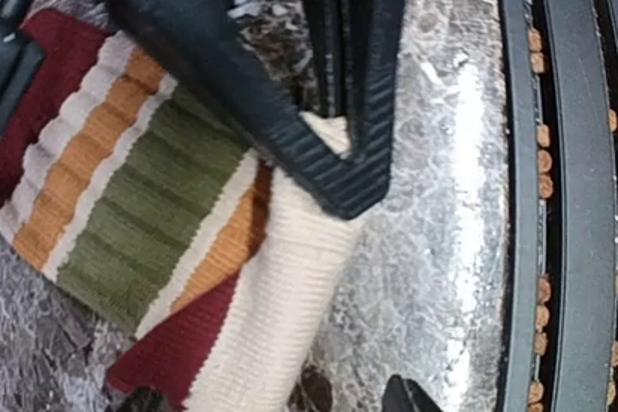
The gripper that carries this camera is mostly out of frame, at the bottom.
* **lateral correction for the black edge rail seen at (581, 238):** Right
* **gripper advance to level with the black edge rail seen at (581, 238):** 2.2 inches
